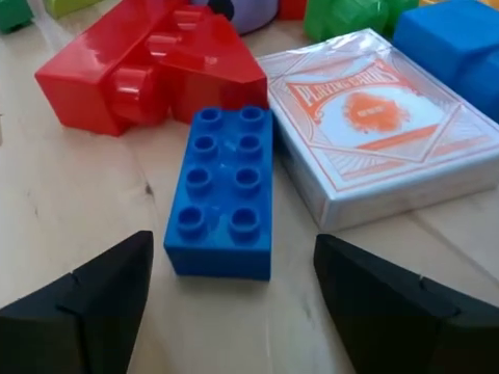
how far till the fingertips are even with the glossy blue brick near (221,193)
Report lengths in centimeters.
Around 0.7 centimeters to go.

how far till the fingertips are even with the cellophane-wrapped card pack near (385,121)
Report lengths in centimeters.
Around 2.8 centimeters to go.

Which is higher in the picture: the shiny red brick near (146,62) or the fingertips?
The shiny red brick near (146,62) is higher in the picture.

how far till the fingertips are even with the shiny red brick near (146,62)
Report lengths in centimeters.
Around 8.1 centimeters to go.

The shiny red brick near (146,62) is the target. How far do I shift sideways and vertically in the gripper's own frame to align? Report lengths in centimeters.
To center the shiny red brick near (146,62) on the tool axis, the gripper moves 3.9 centimeters left and 5.6 centimeters up.

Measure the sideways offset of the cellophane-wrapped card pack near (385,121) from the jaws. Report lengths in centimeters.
Roughly 5.6 centimeters right for the cellophane-wrapped card pack near (385,121).

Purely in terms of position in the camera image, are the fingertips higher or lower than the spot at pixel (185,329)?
In the camera image, the fingertips appear higher than the spot at pixel (185,329).

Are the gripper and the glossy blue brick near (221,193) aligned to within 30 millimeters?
Yes.

